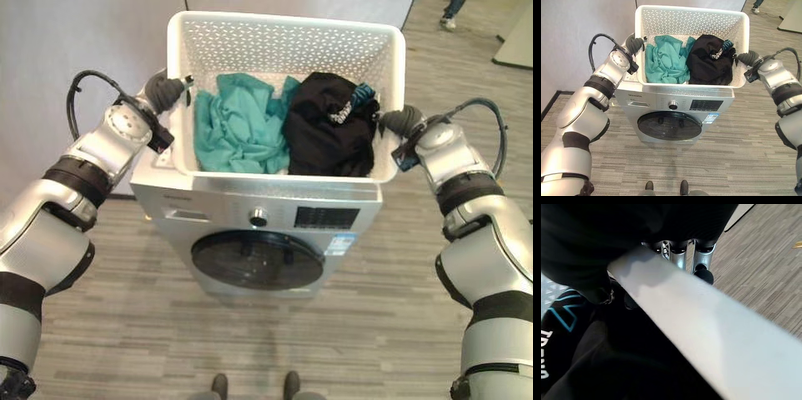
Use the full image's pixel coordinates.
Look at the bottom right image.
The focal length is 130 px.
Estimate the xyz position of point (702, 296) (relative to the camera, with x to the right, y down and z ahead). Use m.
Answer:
(0.018, -0.006, 0.063)

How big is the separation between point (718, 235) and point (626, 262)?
5.5cm

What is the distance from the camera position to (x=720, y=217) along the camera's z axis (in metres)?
0.062

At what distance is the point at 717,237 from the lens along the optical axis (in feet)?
0.245

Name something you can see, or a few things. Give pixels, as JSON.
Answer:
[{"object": "black garment", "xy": [589, 359]}]

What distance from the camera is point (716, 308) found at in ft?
0.203

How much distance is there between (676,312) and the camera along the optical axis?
6.3cm

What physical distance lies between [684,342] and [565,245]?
0.074 m

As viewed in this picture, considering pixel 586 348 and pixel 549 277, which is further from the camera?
pixel 586 348

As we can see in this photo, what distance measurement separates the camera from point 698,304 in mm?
62

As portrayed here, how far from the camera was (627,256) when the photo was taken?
76 mm

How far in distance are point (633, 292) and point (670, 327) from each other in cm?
3.0

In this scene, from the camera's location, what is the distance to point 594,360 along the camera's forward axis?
0.102 meters

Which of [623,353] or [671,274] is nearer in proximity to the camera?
[671,274]

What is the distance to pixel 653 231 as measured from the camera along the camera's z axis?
64mm

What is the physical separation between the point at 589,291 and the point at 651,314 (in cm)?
6.3

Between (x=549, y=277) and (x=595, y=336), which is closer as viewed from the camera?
(x=549, y=277)

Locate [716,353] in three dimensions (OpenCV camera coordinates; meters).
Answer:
(0.023, 0.020, 0.057)
